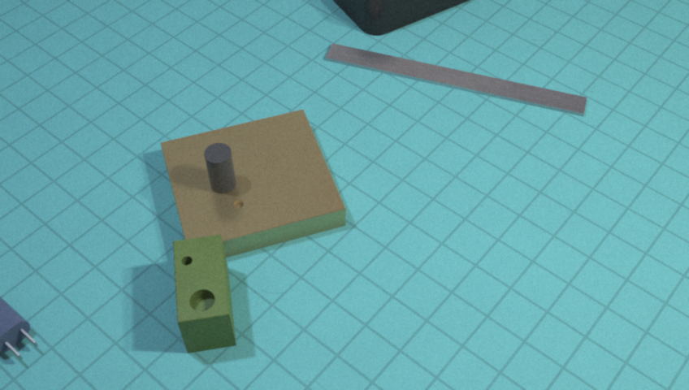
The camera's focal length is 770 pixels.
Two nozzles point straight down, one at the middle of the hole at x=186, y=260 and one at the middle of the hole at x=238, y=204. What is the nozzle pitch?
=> ~72 mm.
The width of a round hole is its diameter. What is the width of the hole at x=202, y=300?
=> ~17 mm.
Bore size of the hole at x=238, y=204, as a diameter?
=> ~8 mm.
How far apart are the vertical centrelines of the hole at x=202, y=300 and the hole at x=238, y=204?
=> ~99 mm.
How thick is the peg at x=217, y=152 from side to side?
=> ~20 mm.
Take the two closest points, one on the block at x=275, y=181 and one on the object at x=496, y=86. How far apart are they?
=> ~88 mm.
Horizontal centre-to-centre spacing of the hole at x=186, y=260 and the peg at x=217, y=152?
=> ~88 mm.
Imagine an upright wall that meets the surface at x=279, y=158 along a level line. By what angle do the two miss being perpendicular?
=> ~0°.
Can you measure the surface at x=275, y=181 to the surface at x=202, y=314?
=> ~140 mm.
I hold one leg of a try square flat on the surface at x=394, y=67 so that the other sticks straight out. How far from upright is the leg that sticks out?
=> ~0°.
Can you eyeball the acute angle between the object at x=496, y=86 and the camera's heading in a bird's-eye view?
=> ~72°.
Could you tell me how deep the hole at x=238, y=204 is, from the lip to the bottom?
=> ~3 mm.
